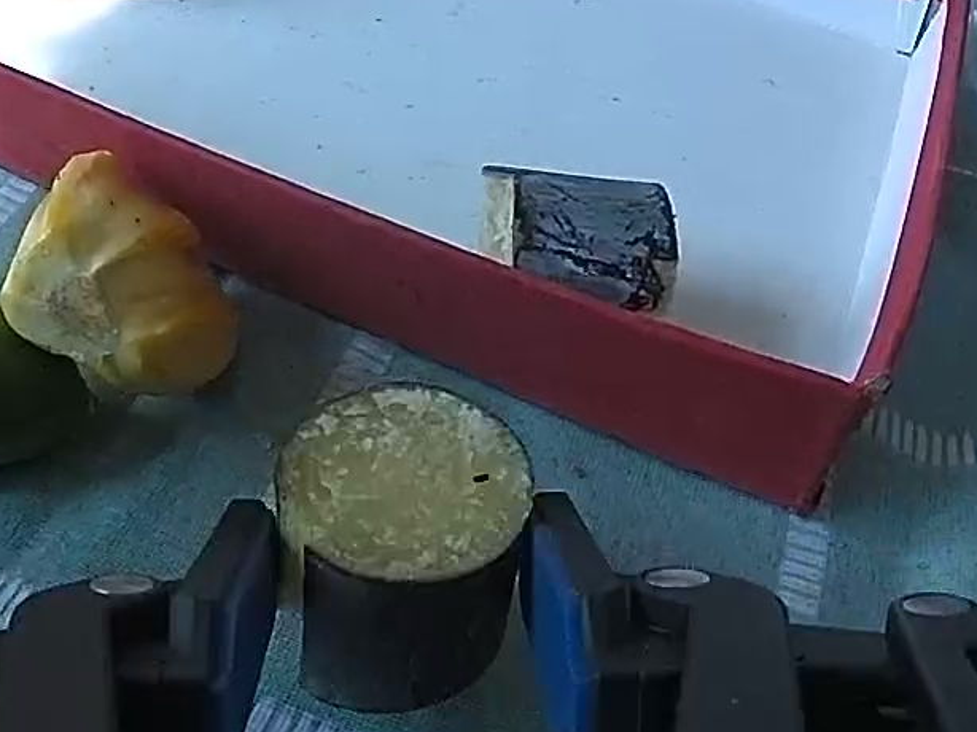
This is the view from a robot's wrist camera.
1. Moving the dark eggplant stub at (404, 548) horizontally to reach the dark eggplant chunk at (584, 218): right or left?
right
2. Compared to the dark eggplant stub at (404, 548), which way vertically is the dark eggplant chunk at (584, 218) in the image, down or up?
up
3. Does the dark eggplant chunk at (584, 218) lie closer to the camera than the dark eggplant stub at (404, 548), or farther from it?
farther
